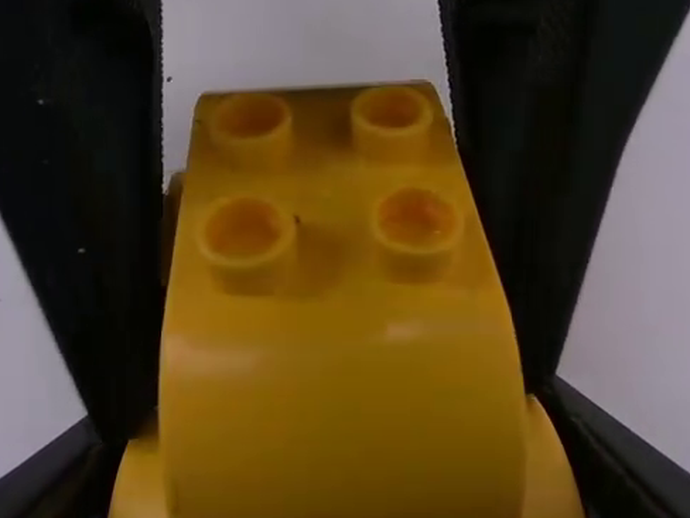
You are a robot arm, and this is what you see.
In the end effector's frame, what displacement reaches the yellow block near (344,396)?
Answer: left by 0.000 m, up by 0.034 m, back by 0.032 m
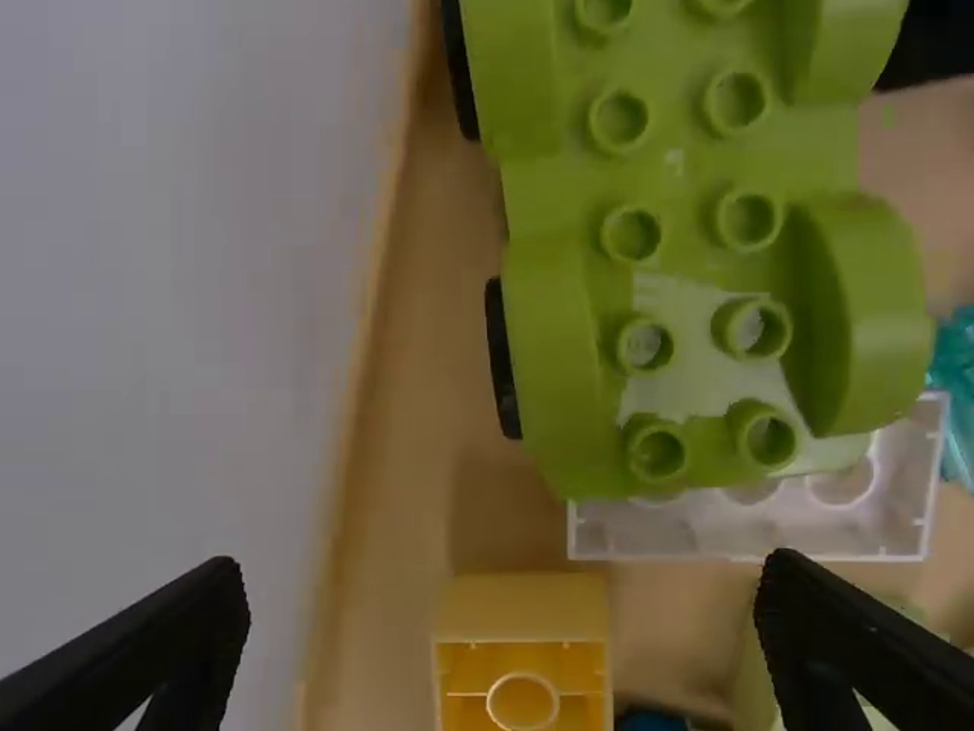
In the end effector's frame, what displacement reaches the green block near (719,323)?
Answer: right by 0.035 m, up by 0.037 m, forward by 0.019 m
